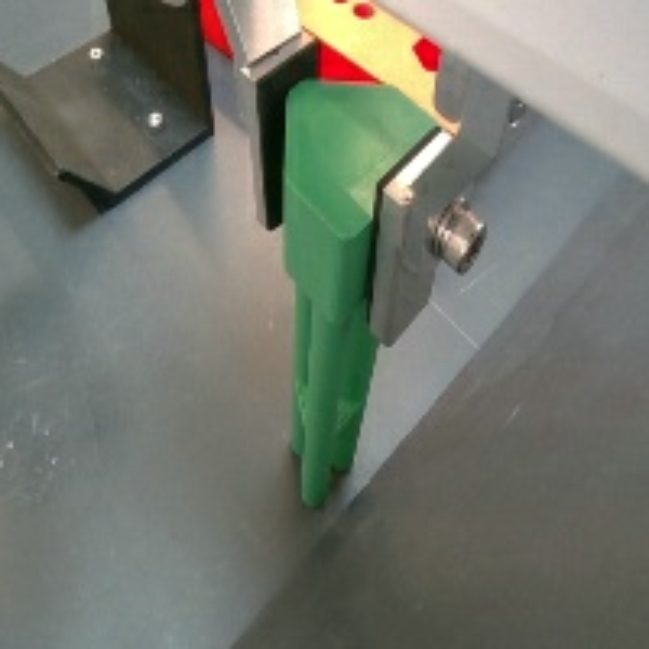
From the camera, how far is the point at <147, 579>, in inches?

The point at <147, 579> sits about 8.6 inches away.

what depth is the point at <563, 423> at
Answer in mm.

Maybe 189 millimetres.

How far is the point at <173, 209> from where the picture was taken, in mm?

That's 318 millimetres.

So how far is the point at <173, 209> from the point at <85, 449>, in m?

I'd say 0.127 metres.

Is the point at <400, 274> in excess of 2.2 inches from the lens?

yes

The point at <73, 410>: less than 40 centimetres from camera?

yes

